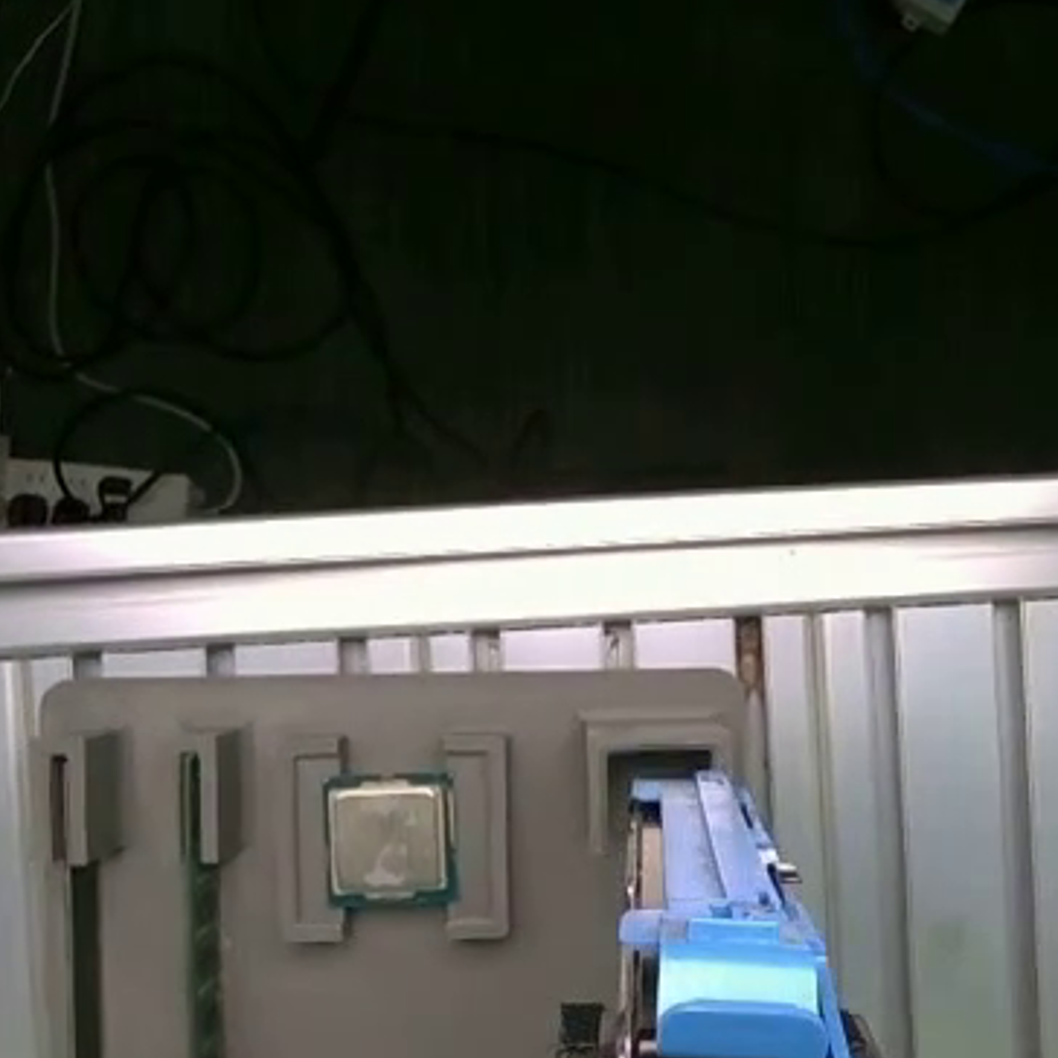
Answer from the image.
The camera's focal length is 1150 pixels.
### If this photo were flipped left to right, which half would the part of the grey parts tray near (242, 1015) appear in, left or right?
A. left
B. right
B

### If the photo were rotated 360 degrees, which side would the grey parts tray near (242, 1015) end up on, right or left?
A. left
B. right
A

